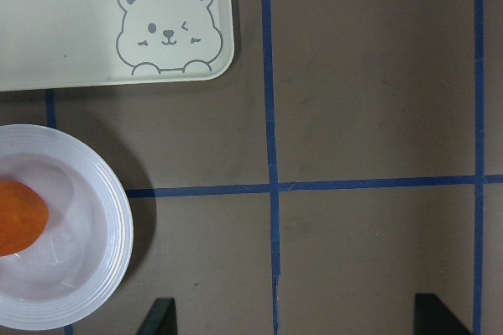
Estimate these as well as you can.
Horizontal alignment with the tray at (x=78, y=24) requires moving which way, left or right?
For the tray at (x=78, y=24), it's left.

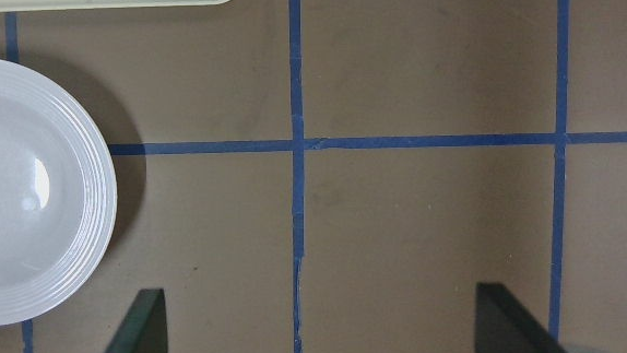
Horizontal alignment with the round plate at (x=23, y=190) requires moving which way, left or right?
For the round plate at (x=23, y=190), it's left.

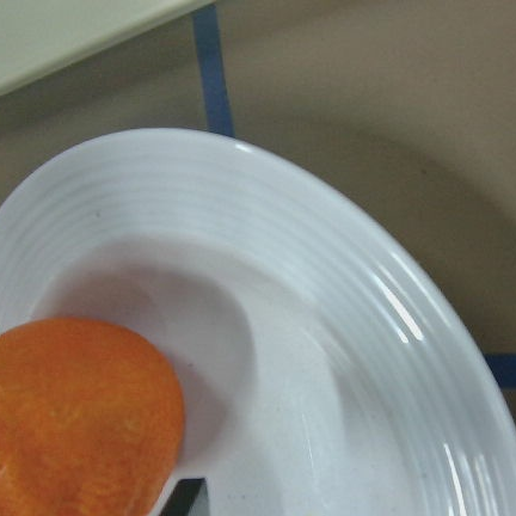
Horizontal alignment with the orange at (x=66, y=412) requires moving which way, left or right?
For the orange at (x=66, y=412), it's left.

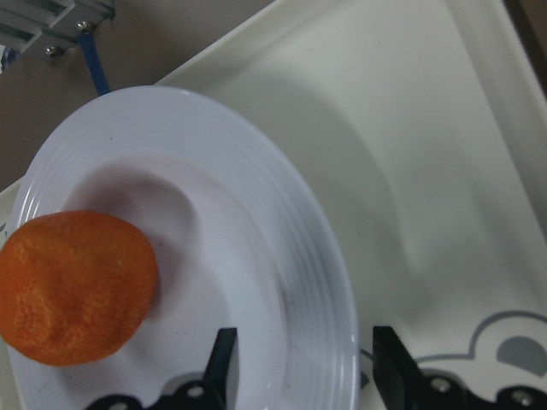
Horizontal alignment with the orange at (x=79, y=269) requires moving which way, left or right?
For the orange at (x=79, y=269), it's left.

